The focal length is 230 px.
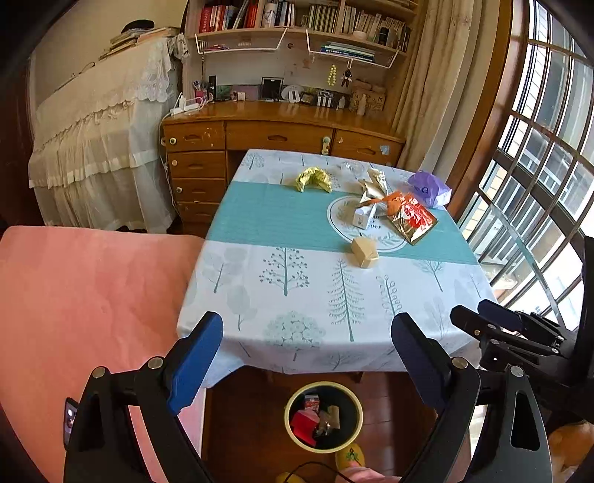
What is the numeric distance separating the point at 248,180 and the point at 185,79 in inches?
38.35

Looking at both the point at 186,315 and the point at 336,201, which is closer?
the point at 186,315

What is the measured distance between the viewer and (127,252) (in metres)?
0.537

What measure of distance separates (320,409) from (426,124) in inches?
48.27

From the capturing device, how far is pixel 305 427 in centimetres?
63.8

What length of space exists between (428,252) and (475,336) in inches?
15.26

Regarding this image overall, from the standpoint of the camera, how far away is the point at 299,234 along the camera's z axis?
18.69 inches

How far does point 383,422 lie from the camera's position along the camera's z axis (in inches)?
29.92

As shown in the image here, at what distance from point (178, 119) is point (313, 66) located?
0.851m

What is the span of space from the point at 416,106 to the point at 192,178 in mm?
1194

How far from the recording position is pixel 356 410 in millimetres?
598

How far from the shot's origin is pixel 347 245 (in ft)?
1.541

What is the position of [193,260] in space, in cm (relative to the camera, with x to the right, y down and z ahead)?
(-29.6, 1.4, 55.6)

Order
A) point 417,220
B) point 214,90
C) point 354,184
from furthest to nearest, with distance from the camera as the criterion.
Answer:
point 214,90 → point 354,184 → point 417,220

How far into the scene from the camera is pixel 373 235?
0.500m

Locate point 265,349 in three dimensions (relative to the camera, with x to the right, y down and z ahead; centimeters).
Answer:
(-6.2, 14.8, 33.4)

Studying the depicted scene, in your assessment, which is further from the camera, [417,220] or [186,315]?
[417,220]

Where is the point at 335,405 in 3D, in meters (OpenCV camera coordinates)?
(0.112, 0.559, 0.711)

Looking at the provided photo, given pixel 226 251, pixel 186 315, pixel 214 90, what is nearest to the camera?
pixel 186 315

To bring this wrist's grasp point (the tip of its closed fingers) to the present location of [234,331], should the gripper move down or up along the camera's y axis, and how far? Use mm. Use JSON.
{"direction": "down", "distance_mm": 80}

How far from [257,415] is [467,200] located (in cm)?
127.3

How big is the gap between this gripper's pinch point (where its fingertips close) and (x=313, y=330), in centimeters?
21.9

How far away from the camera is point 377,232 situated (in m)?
0.511

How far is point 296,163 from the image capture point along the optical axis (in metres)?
0.705

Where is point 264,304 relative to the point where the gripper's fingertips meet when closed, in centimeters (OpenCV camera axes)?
(-6.4, 4.4, 22.4)

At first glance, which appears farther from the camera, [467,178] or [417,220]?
[467,178]

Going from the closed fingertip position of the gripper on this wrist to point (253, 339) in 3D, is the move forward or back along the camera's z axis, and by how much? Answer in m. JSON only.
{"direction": "forward", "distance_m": 0.185}
